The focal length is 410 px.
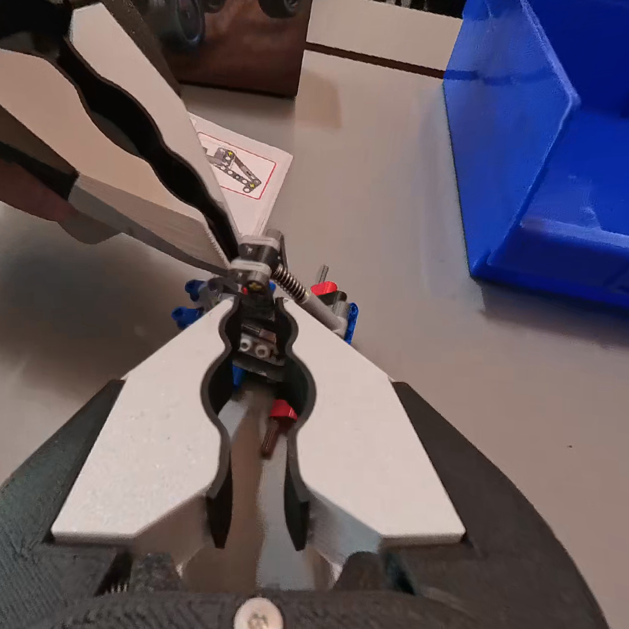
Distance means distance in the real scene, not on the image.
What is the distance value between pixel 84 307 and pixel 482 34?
33.5 cm

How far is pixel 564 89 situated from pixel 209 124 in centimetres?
21.4

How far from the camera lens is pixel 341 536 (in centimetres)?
6.7

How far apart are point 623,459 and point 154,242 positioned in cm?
23.1

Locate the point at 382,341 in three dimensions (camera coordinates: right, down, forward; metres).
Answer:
(0.033, 0.015, 0.223)

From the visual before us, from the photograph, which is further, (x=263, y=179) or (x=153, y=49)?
(x=263, y=179)

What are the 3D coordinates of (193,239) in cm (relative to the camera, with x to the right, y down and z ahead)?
(-4.6, -2.7, 14.9)

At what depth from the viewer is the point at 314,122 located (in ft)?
1.123

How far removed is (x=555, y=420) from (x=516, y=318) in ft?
0.204

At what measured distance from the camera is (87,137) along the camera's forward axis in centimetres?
12.6

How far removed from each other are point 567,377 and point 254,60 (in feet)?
1.010

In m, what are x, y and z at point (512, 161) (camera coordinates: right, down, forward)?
(0.099, -0.078, 0.236)

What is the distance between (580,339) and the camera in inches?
10.01

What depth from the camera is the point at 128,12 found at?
15.1 centimetres

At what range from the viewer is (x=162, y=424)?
77 millimetres

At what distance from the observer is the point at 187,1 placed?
0.971ft

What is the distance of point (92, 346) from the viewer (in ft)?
0.595

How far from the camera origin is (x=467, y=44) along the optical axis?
0.365 meters

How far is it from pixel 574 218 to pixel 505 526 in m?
0.315
